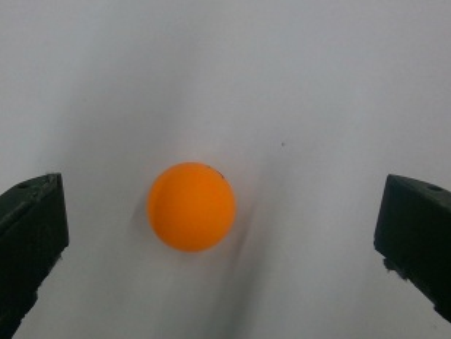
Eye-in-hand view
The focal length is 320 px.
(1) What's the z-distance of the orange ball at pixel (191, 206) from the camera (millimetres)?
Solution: Its depth is about 134 millimetres.
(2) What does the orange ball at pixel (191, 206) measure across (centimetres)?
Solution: roughly 4.0 centimetres
